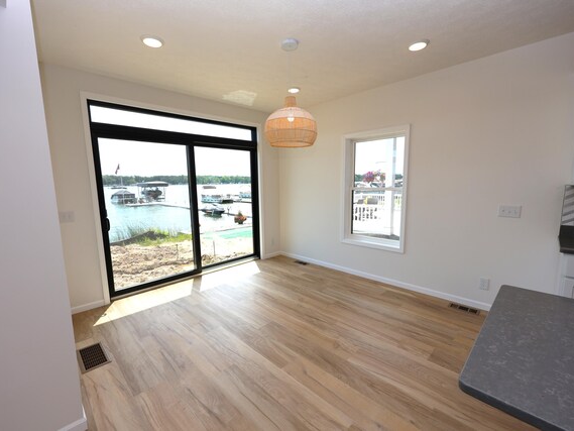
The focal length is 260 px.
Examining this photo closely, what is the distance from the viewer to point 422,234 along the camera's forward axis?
333 centimetres

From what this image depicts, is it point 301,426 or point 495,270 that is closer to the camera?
point 301,426

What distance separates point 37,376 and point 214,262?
2.95 meters

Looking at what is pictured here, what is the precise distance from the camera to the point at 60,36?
2.22 meters

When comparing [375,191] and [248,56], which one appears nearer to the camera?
[248,56]

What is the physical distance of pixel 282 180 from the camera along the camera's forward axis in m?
5.02

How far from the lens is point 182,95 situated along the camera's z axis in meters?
3.62

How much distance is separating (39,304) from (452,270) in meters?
3.80

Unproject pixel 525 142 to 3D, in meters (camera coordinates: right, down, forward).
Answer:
(2.38, -0.73, 2.57)

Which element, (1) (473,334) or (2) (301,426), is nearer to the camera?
(2) (301,426)

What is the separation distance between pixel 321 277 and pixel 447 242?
1802mm

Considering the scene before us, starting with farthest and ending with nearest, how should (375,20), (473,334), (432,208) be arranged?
1. (432,208)
2. (473,334)
3. (375,20)

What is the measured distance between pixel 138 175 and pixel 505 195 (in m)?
4.35

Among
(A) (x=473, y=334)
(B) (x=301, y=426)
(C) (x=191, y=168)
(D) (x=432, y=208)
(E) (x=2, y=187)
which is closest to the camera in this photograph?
(E) (x=2, y=187)

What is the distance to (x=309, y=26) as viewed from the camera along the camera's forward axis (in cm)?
212

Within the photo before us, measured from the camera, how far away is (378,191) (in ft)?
12.6

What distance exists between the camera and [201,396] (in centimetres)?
184

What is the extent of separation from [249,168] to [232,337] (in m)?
3.04

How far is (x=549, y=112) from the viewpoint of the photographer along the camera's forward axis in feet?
7.98

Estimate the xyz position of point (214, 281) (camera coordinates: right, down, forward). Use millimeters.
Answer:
(-1099, 994, 3885)

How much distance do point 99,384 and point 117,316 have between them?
43.2 inches

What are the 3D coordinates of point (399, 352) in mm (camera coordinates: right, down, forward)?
(1000, 1213, 2269)

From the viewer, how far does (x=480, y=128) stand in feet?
9.18
